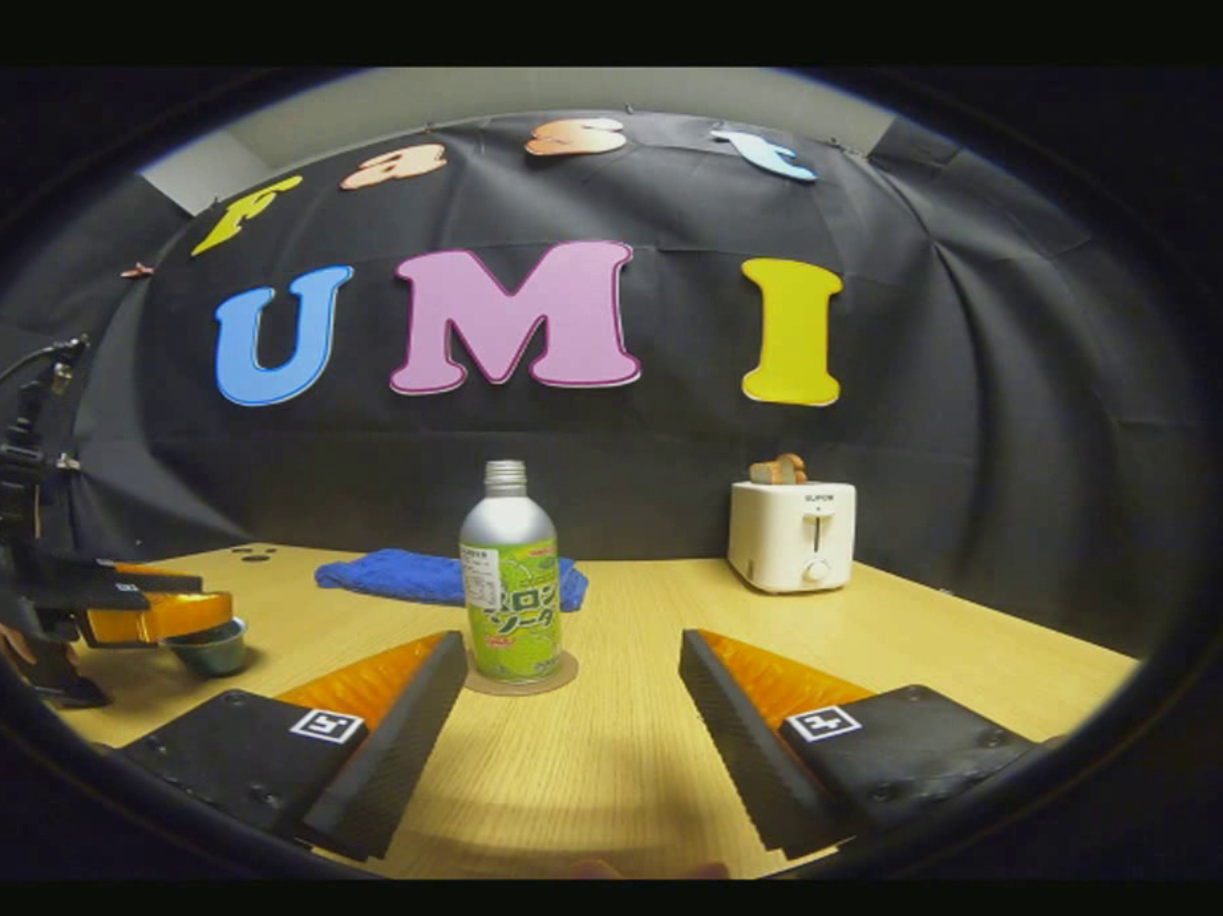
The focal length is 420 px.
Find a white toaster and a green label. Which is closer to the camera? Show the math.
White toaster: pixel (790, 518), depth ≈ 43.3 cm
Green label: pixel (507, 571), depth ≈ 27.2 cm
Comparison: 27.2 < 43.3
Closer: green label
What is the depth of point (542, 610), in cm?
28.5
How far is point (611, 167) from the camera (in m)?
0.521
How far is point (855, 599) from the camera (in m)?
0.409
